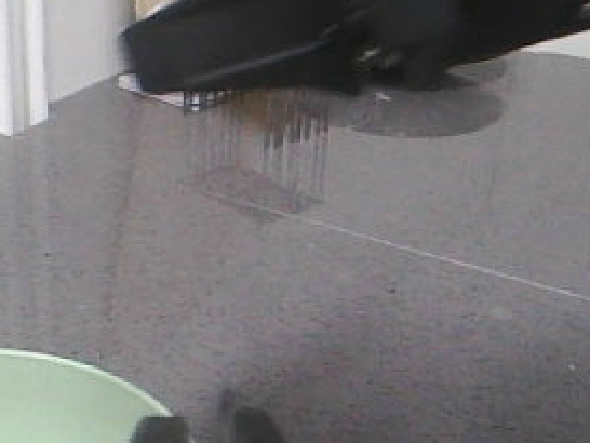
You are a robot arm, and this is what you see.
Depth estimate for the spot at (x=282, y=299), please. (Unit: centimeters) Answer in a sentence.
From where the picture was taken, the spot at (x=282, y=299) is about 71.6 cm away.

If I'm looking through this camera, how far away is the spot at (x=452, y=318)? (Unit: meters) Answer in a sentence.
In this image, the depth of the spot at (x=452, y=318) is roughly 0.715 m.

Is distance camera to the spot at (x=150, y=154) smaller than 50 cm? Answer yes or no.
No

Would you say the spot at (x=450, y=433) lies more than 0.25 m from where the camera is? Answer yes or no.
Yes

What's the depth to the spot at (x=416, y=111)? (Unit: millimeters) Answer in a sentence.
The range from the camera to the spot at (x=416, y=111) is 1078 mm.

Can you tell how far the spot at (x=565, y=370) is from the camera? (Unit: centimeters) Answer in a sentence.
From where the picture was taken, the spot at (x=565, y=370) is about 67.3 cm away.

